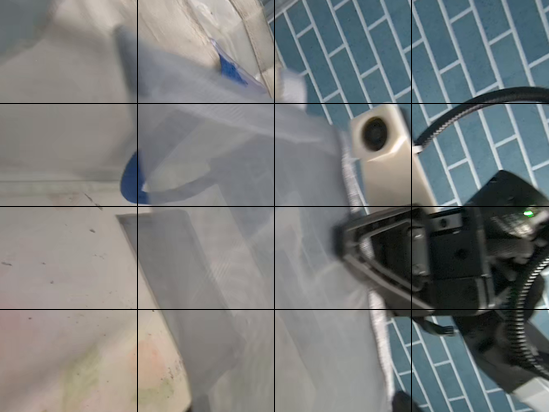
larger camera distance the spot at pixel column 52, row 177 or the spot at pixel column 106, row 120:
spot at pixel column 52, row 177
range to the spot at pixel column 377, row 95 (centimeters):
54.9
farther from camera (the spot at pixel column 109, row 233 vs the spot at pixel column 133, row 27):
spot at pixel column 109, row 233
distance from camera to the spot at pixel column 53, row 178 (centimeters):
29.4
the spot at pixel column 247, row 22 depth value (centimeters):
38.0
